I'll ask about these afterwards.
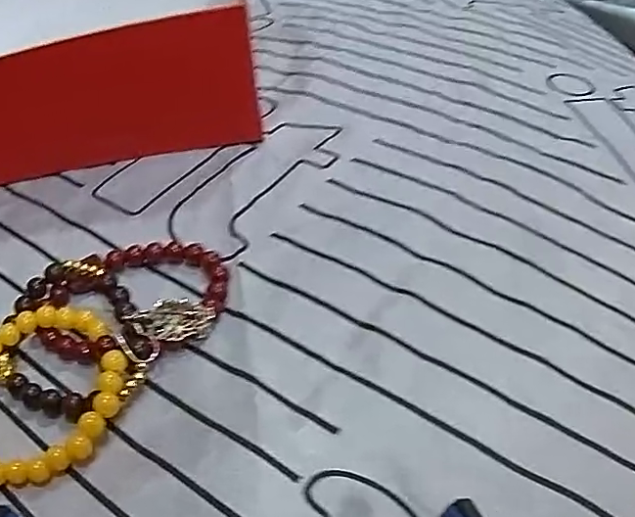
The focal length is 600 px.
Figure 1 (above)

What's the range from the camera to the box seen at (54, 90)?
The depth is 9.3 inches.

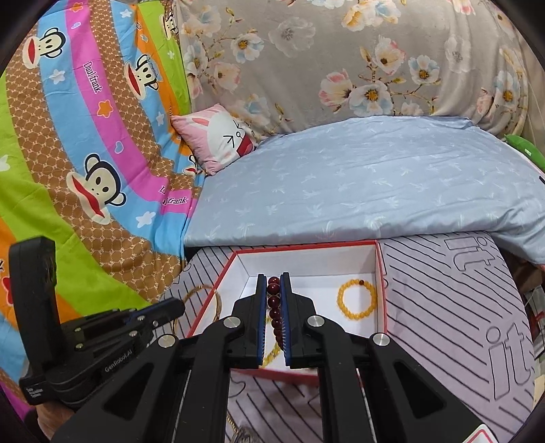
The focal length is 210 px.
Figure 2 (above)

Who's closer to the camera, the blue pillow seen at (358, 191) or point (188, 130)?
The blue pillow seen at (358, 191) is closer.

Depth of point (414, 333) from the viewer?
About 7.8 inches from the camera.

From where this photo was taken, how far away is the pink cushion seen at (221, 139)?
Approximately 35.7 inches.

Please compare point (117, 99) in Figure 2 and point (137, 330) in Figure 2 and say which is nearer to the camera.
Point (137, 330) in Figure 2, I think.

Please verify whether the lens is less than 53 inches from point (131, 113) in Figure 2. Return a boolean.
True

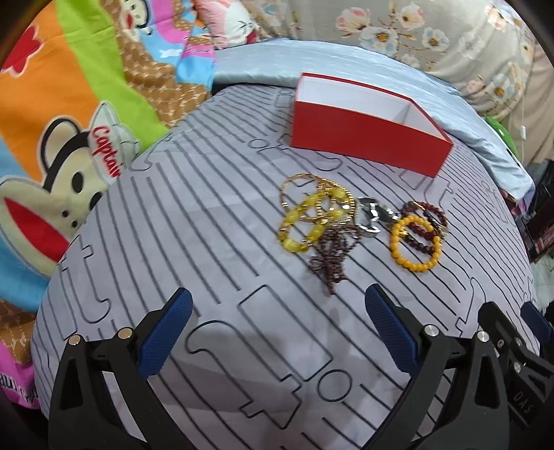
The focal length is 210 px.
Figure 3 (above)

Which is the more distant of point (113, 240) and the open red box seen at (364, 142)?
The open red box seen at (364, 142).

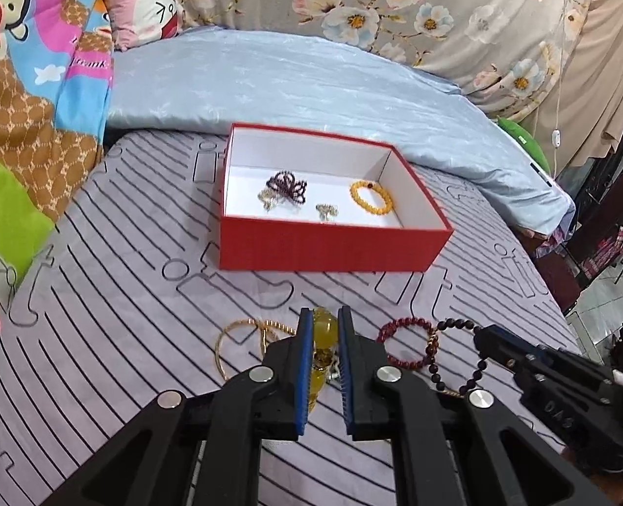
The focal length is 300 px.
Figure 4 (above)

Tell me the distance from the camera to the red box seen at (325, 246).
Roughly 10.6 inches from the viewpoint.

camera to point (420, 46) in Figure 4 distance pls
39.2 inches from the camera.

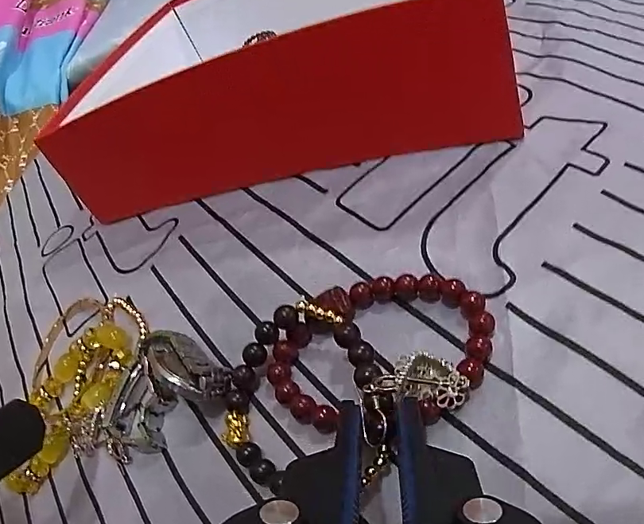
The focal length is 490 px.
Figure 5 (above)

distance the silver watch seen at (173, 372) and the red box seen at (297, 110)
About 4.3 inches, straight-line.

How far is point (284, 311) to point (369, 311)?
Somewhere around 1.1 inches.

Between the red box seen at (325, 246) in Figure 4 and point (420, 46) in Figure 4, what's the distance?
Approximately 47.8 inches.

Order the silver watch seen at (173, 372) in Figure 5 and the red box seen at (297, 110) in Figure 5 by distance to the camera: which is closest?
The silver watch is closer.

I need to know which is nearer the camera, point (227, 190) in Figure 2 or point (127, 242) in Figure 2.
Point (127, 242) in Figure 2 is in front.

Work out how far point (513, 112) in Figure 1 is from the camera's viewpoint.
About 11.3 inches.

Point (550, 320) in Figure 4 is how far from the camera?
It's 12.7 inches away.

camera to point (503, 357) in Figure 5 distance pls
Close to 5.1 inches.

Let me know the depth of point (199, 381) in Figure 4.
That's 7.8 inches.

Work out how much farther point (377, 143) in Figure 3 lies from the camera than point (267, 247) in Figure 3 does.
Close to 2.2 inches.

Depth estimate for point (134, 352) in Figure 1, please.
Close to 7.1 inches.

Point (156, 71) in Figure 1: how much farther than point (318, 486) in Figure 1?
Around 3.4 inches deeper.

